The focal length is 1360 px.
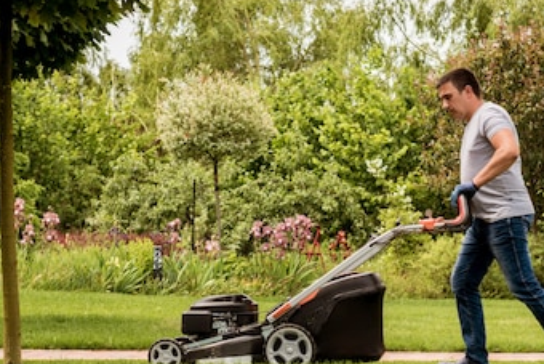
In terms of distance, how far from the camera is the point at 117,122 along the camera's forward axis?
29.6m

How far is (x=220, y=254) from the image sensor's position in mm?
18842

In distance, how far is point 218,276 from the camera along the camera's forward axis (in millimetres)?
17626

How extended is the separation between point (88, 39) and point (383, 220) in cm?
1005

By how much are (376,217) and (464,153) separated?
548 inches

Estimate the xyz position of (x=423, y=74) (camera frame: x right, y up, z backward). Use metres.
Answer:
(2.87, 2.03, -25.83)

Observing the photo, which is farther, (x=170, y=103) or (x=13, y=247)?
(x=170, y=103)

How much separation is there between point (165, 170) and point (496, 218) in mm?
15328

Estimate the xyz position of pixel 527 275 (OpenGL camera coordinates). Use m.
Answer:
(1.58, -0.57, -8.35)

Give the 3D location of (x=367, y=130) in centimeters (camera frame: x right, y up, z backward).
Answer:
(169, 91, -2412)

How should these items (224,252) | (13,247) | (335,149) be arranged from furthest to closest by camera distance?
1. (335,149)
2. (224,252)
3. (13,247)

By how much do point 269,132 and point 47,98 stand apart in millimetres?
6397

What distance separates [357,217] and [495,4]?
621cm

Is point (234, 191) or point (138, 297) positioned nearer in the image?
point (138, 297)

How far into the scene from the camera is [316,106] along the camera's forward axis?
26.4 meters

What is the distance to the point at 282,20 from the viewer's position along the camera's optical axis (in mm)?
33775

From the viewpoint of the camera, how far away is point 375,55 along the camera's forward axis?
84.0ft

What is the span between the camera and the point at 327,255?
1910cm

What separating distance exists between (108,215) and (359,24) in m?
7.44

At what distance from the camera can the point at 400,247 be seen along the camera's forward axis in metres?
19.5

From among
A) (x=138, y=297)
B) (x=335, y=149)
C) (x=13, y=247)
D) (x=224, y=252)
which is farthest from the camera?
(x=335, y=149)

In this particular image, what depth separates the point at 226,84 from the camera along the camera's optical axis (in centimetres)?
2084
